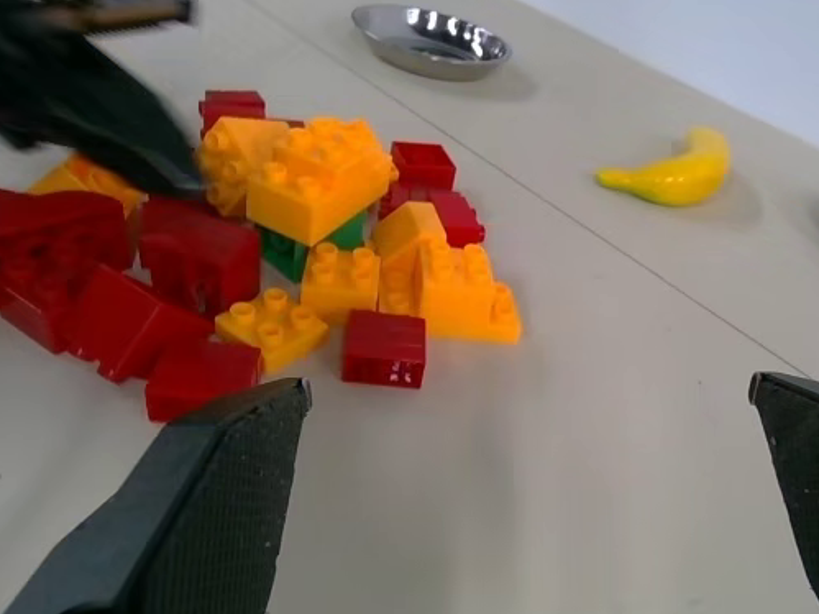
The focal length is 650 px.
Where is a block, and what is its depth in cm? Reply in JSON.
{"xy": [278, 325], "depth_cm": 24.6}
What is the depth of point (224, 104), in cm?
34.1
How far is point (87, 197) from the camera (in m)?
0.247
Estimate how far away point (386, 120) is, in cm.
45.0
